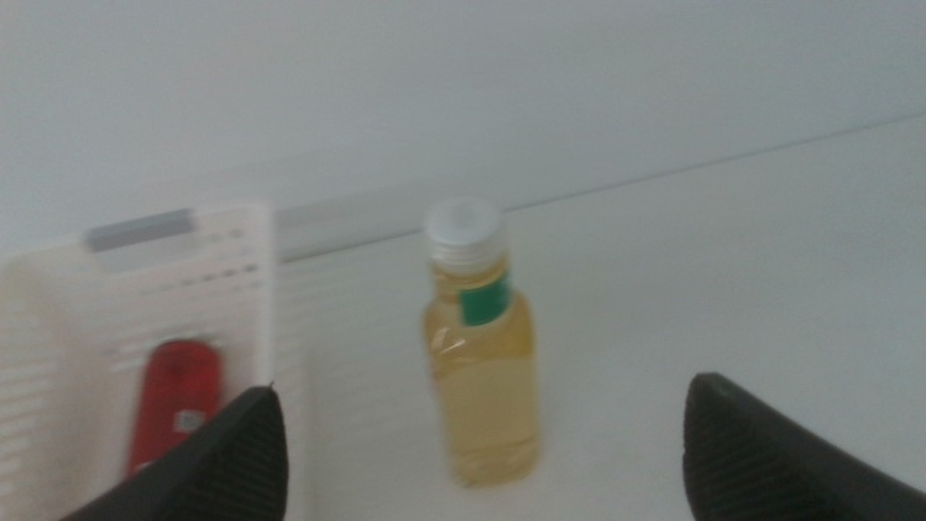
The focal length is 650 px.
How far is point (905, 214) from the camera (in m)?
0.579
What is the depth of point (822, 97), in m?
0.630
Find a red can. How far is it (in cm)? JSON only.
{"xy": [172, 408], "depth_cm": 44.9}
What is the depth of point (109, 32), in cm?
44.7
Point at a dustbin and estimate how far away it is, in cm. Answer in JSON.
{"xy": [217, 275], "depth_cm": 48.1}
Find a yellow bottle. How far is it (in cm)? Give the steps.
Location: (482, 368)
Opposite edges: (427, 350), (535, 332)
Size in pixels = sqrt((535 - 427)^2 + (350 - 332)^2) = 109 px
Real size ≈ 5.8 cm
Depth = focal length * real size / size in pixels = 650 * 5.8 / 109 = 34.6 cm
